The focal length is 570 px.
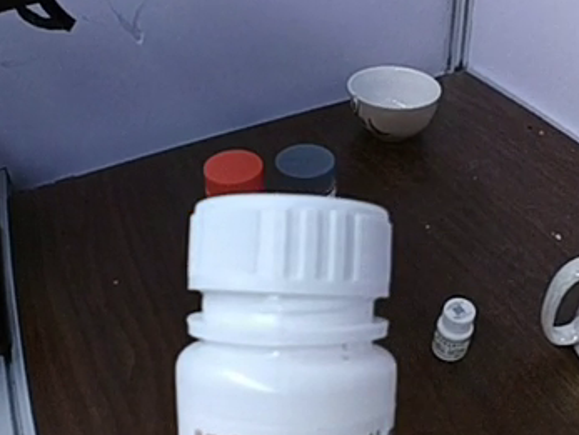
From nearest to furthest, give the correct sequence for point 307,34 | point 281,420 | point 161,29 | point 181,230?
point 281,420 → point 181,230 → point 161,29 → point 307,34

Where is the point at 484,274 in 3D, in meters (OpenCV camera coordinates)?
(0.186, 0.056, 0.519)

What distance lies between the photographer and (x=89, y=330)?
48.0cm

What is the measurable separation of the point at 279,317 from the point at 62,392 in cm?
42.4

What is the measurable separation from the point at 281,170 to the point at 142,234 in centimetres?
19.0

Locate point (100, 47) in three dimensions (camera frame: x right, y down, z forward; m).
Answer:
(-0.235, -0.210, 0.656)

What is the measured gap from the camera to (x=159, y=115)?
0.747 m

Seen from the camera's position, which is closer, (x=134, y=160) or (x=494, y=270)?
(x=494, y=270)

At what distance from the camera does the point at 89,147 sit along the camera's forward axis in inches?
28.56

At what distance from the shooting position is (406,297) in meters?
0.503

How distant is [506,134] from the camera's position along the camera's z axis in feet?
2.332

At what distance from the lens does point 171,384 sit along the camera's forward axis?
17.23 inches

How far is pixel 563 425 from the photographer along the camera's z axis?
1.268 feet

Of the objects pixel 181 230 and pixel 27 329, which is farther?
pixel 181 230

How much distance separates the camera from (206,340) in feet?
0.247

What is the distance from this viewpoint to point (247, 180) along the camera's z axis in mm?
469

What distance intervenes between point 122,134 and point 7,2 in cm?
57.2

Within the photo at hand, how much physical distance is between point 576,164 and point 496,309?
28.5 cm

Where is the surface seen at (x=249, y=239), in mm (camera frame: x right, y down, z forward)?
(-5, 3, 71)

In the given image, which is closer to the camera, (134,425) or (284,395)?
(284,395)

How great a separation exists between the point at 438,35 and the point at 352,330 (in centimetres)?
89.5

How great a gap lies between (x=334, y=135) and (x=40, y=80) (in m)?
0.381

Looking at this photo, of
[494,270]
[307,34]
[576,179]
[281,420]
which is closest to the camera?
[281,420]
